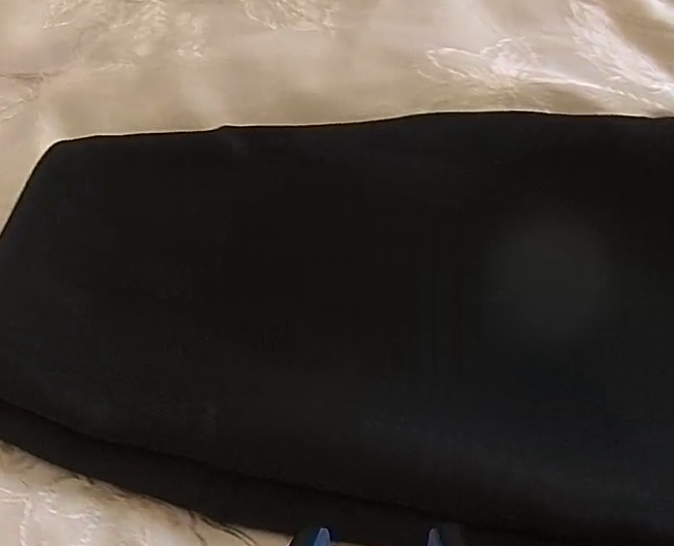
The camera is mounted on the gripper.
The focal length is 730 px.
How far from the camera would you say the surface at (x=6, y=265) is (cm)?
26.4 centimeters from the camera.
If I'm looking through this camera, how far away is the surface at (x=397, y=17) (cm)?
33.3 centimeters, roughly.
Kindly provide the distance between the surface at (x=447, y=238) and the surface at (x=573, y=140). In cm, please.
It comes to 6.9 centimeters.
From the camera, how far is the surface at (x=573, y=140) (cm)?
It's about 27.1 centimeters away.
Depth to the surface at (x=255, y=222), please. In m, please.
I'd estimate 0.266 meters.
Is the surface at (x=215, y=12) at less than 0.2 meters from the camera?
no
